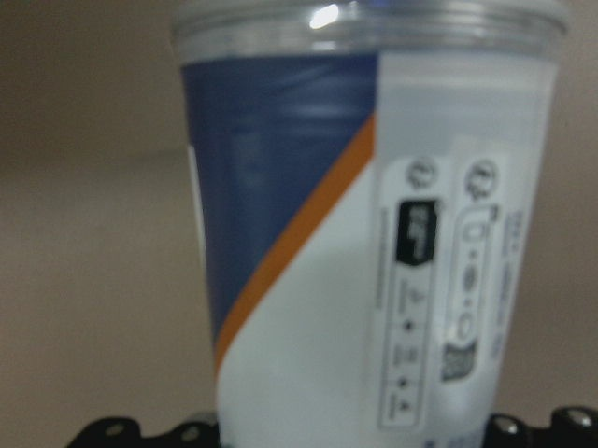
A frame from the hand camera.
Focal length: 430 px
which is nearer, pixel (213, 384) or pixel (330, 40)
Pixel (330, 40).
Please verify whether the lens is less than 10 cm from pixel (562, 177). Write 1 for yes and 0 for no.
0
I'm trying to tell which is farther from the camera, pixel (262, 211) or pixel (500, 23).
Pixel (500, 23).
Of pixel (471, 161) and pixel (348, 218), which lies nearer to the camera?
Pixel (348, 218).
Give an estimate of the distance between pixel (213, 384) and pixel (471, 161).
13.2 cm.
how far away is pixel (330, 40) from pixel (500, 23)
11.7 cm.
If you measured straight from pixel (262, 211) to pixel (562, 177) with a ruler, what would you get?
16.0 cm.
